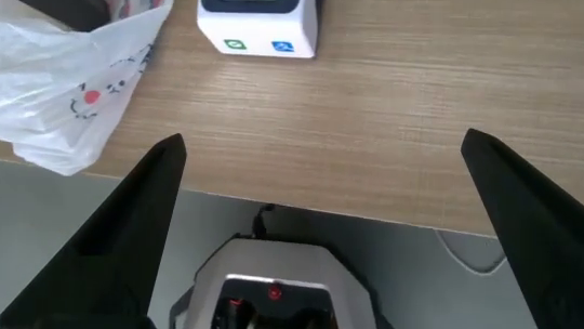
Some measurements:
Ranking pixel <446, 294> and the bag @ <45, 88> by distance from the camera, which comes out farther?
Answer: Pixel <446, 294>.
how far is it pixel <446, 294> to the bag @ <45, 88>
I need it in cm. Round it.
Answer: Around 104 cm.
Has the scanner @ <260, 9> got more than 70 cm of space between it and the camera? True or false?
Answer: False.
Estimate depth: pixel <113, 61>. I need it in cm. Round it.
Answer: Around 31 cm.
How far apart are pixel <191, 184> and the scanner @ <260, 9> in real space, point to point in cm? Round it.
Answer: Around 17 cm.
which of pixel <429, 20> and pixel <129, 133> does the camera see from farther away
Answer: Pixel <129, 133>.
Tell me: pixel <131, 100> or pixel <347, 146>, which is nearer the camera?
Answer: Pixel <347, 146>.
